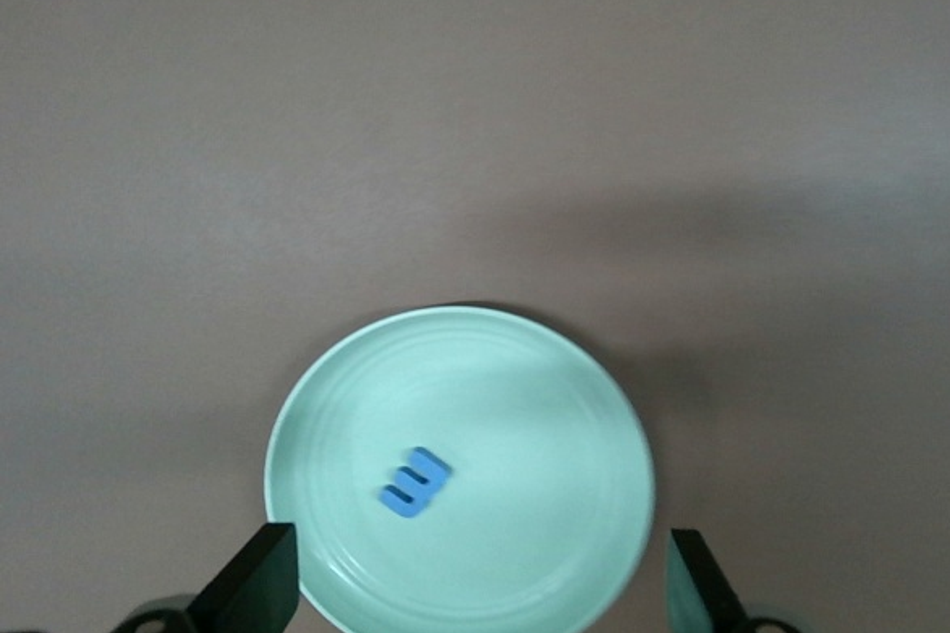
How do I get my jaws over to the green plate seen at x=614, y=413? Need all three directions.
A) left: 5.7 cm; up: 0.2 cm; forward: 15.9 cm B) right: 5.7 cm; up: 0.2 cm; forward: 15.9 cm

B) right: 5.7 cm; up: 0.2 cm; forward: 15.9 cm

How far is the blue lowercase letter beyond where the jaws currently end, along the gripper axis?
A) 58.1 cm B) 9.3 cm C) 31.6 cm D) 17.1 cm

D) 17.1 cm

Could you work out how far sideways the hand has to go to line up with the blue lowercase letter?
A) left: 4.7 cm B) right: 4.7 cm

A) left: 4.7 cm

